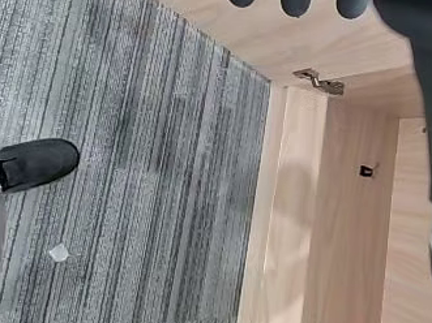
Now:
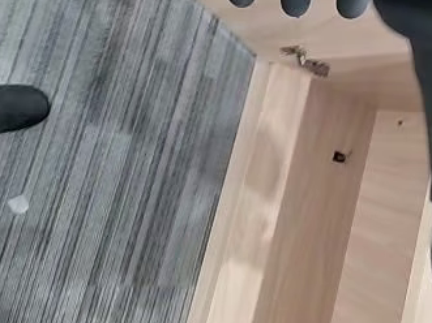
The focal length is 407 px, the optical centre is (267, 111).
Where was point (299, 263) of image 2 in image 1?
[338, 283]
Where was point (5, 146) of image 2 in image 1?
[41, 199]
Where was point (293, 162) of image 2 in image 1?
[319, 181]
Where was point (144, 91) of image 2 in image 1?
[166, 130]
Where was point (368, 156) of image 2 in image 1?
[396, 167]
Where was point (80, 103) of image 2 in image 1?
[107, 149]
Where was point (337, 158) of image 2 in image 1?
[364, 172]
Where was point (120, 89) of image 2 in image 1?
[143, 130]
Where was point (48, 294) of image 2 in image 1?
out of view
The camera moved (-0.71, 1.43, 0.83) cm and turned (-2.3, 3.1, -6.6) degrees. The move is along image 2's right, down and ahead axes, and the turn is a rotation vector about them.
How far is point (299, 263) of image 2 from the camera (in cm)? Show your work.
Same point in image 1: (338, 283)
Lens distortion: small
Corrected for the turn = (338, 283) rotated by (2.3, -3.1, 6.6) degrees = (296, 269)
Disparity in y = 269 - 263 = 6 px, too small to triangulate
Estimated depth ≈ 81.9 cm
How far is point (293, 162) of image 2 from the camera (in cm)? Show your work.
Same point in image 1: (319, 181)
Lens distortion: small
Corrected for the turn = (319, 181) rotated by (2.3, -3.1, 6.6) degrees = (289, 168)
Disparity in y = 168 - 162 = 6 px, too small to triangulate
Estimated depth ≈ 79.1 cm
